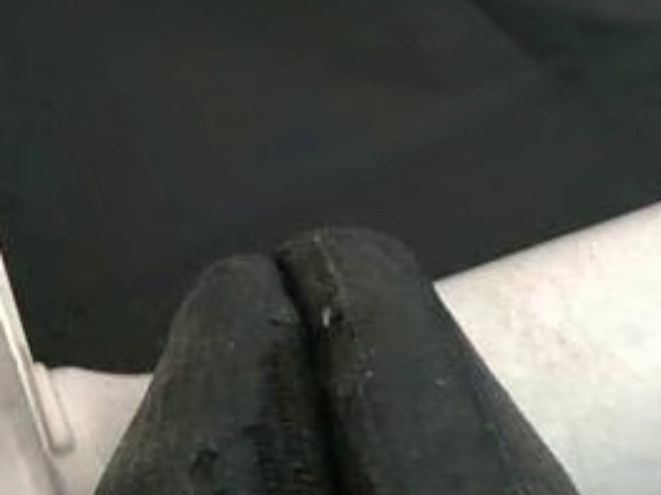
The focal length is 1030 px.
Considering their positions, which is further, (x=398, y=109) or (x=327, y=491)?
(x=398, y=109)

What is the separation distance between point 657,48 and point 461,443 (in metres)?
0.20

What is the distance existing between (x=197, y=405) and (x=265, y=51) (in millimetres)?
192

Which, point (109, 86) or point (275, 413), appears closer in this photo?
point (275, 413)

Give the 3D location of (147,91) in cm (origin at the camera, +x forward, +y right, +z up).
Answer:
(24.2, -4.4, 3.8)

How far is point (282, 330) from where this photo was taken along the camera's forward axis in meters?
0.08

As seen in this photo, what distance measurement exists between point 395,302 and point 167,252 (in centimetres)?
13.2

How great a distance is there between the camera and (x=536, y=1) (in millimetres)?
261

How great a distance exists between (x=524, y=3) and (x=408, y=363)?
0.20 meters

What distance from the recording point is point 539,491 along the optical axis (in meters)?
0.07

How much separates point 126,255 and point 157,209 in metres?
0.01

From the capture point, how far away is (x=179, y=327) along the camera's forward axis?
82 mm

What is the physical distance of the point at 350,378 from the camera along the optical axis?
0.07 m

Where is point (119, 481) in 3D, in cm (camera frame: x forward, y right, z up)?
(7.0, -1.4, -1.6)

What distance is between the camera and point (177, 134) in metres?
0.23

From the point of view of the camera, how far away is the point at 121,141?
9.06 inches

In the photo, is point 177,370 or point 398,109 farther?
point 398,109

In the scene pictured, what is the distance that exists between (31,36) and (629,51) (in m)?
0.15

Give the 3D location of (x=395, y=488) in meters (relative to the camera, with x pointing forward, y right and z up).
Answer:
(0.065, 0.004, -0.015)

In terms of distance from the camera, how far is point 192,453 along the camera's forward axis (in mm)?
67

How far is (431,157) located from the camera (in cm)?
22.4
